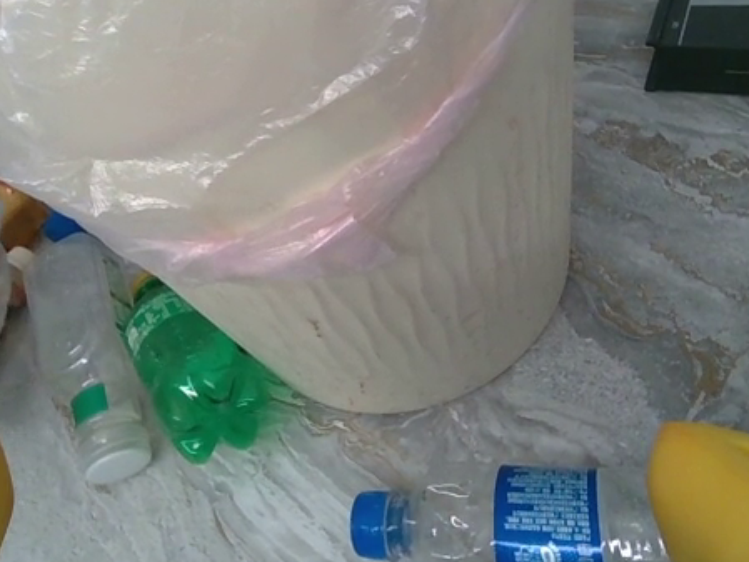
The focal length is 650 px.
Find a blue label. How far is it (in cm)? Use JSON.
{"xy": [547, 529], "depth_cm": 25.8}
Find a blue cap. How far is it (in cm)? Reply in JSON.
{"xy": [374, 529], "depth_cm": 29.8}
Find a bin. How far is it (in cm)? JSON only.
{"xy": [259, 42], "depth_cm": 14.5}
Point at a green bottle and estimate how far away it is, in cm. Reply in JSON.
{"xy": [211, 392], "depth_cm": 35.0}
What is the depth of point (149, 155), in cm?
16.6
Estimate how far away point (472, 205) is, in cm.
23.5
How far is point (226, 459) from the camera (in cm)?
38.7
